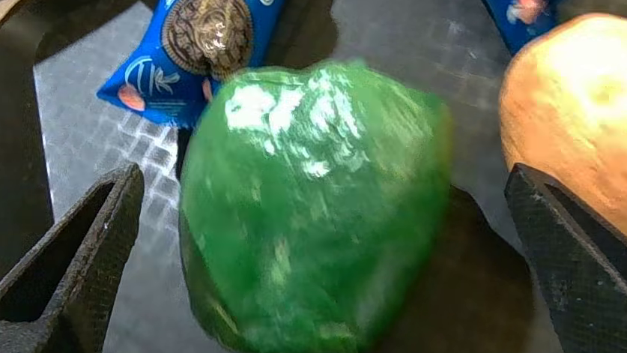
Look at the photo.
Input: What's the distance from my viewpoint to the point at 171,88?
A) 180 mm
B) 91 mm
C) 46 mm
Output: A)
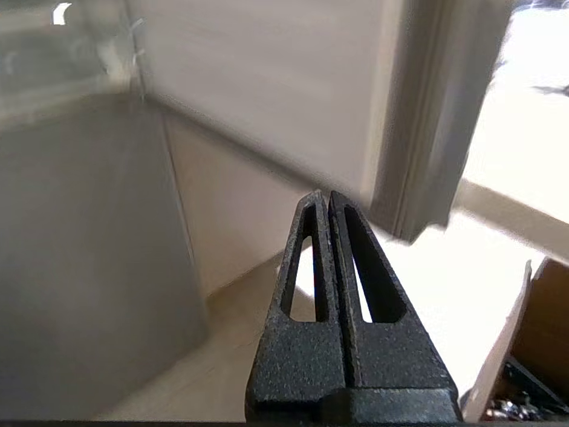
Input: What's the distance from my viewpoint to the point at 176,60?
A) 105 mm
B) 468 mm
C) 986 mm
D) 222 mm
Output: B)
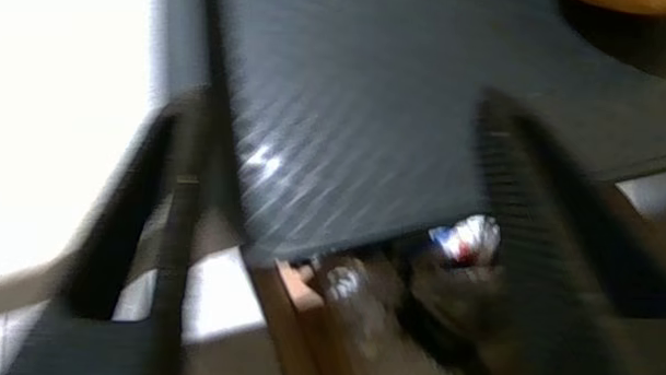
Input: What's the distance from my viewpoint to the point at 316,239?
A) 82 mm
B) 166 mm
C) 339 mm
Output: C)
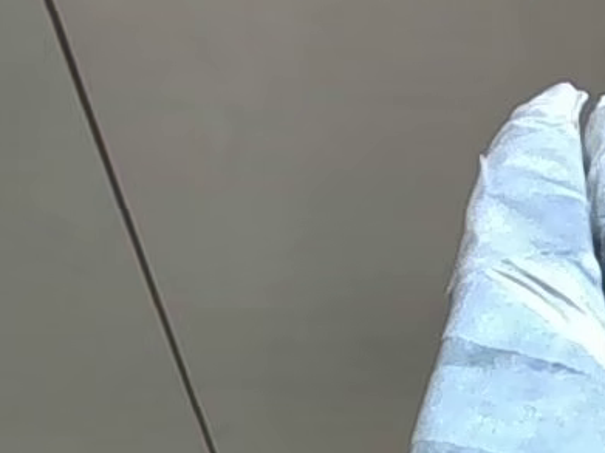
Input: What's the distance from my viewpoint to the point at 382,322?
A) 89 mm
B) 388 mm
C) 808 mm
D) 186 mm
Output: C)
